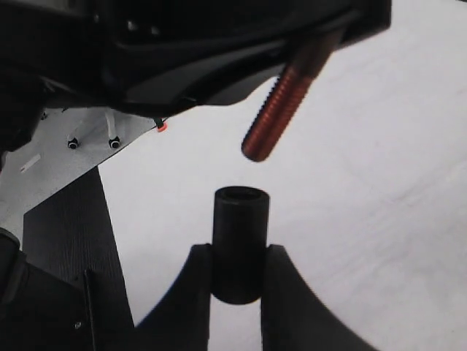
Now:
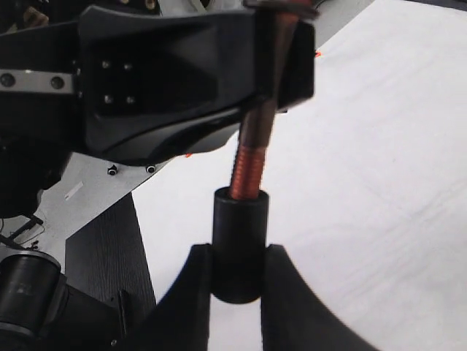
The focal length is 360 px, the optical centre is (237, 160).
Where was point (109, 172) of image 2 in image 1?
[69, 145]
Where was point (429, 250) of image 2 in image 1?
[413, 234]
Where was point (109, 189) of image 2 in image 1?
[69, 162]
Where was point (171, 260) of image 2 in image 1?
[142, 239]
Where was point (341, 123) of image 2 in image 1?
[325, 103]
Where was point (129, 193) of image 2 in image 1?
[95, 167]
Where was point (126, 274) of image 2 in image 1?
[92, 252]
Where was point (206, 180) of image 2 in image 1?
[181, 156]
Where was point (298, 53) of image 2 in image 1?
moved
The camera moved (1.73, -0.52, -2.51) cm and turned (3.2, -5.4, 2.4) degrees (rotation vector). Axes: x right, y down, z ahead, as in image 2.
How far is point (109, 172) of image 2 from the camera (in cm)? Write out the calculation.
Match in image 1: (69, 145)
Lens distortion: small
With the camera's turn undone = (69, 145) rotated by (-3.2, 5.4, -2.4) degrees = (109, 171)
Parallax in y = 171 - 172 = -1 px, too small to triangulate
Depth by eye ≈ 222.0 cm
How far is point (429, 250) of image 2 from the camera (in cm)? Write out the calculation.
Match in image 1: (413, 234)
Lens distortion: small
With the camera's turn undone = (413, 234) rotated by (-3.2, 5.4, -2.4) degrees = (464, 251)
Parallax in x = 464 - 429 = 35 px
Pixels from centre = 464 - 237 = 227 px
Depth = (focal length × move right - pixels from centre × move ahead) / parallax = (360 × 1.73 - 227 × (-2.51)) / 35 = (622.8 - (-569.77)) / 35 = 1192.57 / 35 = 34.1 cm
